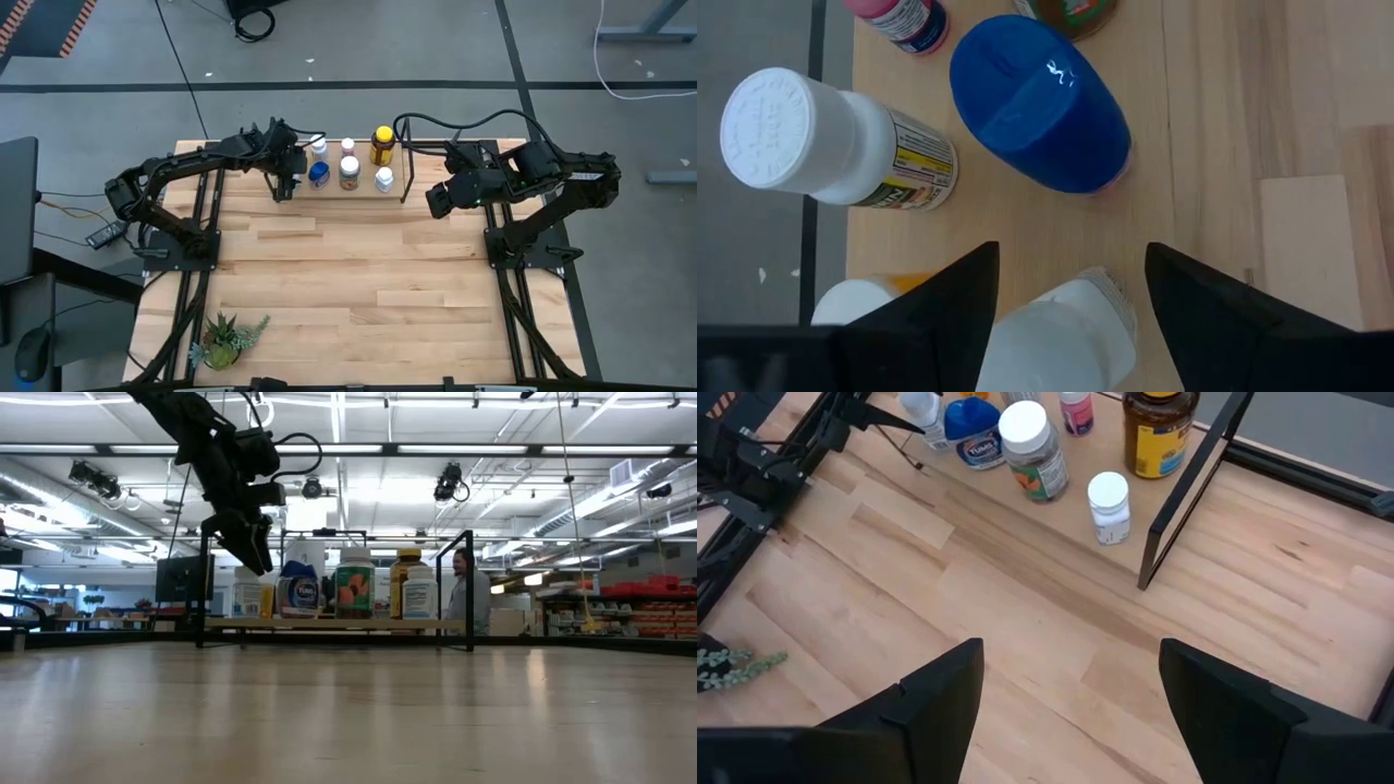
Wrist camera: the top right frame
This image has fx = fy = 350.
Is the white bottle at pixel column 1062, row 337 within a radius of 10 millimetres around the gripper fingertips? No
